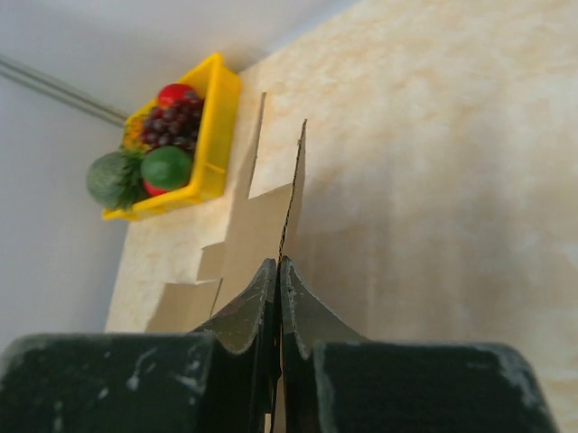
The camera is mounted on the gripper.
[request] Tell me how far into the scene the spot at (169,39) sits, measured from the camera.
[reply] Approx. 0.593 m
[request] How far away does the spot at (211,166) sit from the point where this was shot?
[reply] Approx. 0.538 m
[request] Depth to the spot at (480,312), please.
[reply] Approx. 0.267 m
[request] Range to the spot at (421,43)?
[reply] Approx. 0.374 m
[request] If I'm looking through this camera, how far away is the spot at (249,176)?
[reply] Approx. 0.510 m
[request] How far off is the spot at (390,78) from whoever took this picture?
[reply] Approx. 0.390 m
